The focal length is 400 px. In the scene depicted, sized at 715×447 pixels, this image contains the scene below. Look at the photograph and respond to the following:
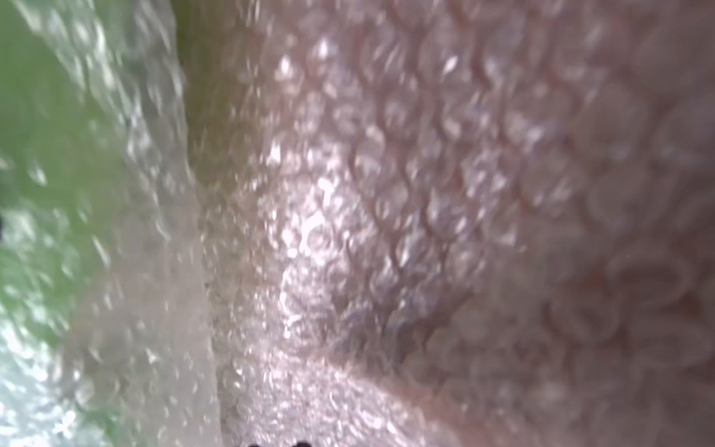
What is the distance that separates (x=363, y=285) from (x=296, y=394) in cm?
4.6

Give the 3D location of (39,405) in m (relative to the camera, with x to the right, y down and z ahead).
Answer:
(-0.071, 0.038, 0.075)

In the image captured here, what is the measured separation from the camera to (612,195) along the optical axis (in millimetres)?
72

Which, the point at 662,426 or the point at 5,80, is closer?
the point at 5,80

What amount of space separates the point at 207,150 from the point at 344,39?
43mm

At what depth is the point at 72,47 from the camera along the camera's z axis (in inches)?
2.38

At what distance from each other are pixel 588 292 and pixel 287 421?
0.092 m

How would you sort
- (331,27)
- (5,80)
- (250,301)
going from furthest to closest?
(250,301) > (331,27) > (5,80)

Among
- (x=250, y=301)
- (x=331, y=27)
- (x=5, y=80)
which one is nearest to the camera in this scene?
(x=5, y=80)

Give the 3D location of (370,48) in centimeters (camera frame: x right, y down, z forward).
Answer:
(0.1, -2.9, 7.4)

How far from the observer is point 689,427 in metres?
0.083

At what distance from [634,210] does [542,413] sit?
0.045 m

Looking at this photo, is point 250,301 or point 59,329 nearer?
point 59,329

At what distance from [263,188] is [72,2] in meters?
0.050

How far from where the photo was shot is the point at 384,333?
0.098m

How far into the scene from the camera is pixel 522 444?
0.097m

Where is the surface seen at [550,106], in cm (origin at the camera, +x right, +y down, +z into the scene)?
(2.9, -1.7, 7.0)

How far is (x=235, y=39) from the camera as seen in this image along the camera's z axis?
0.267 feet

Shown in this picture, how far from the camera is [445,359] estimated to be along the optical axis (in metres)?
0.095

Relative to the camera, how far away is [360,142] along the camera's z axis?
0.082 meters

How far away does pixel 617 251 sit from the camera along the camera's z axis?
0.075m

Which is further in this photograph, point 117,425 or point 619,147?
point 117,425
